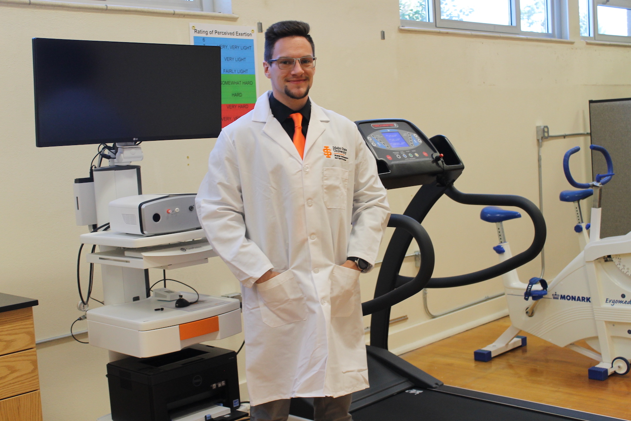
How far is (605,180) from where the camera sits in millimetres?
3410

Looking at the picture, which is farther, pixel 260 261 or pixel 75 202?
pixel 75 202

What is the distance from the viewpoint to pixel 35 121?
1.91 meters

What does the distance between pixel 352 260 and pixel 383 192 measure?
279 mm

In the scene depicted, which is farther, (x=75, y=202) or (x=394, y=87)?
(x=394, y=87)

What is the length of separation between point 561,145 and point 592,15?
1.43 metres

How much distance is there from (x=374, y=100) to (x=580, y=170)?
2.43 meters

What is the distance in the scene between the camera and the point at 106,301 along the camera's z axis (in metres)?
2.15

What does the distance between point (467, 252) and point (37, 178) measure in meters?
2.86

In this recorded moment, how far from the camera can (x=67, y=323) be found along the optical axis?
97.8 inches

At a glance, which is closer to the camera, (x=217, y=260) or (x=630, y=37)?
(x=217, y=260)

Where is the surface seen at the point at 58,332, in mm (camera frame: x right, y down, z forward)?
(-1073, 509, 2459)

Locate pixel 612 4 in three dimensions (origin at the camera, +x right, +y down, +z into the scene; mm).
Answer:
(2826, -1960, 5594)

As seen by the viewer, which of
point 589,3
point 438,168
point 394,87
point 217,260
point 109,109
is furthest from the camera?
point 589,3

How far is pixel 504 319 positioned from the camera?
4371mm

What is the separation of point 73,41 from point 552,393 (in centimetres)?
266

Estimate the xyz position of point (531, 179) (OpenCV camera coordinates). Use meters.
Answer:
(1.70, -0.24, 4.62)

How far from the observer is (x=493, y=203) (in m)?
2.50

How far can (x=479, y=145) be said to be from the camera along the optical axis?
165 inches

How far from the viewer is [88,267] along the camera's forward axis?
2.54 metres

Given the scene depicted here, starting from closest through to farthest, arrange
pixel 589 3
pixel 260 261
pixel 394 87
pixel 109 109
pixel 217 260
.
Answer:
pixel 260 261 → pixel 109 109 → pixel 217 260 → pixel 394 87 → pixel 589 3

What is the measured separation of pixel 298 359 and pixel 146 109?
106cm

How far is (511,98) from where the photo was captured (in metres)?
4.44
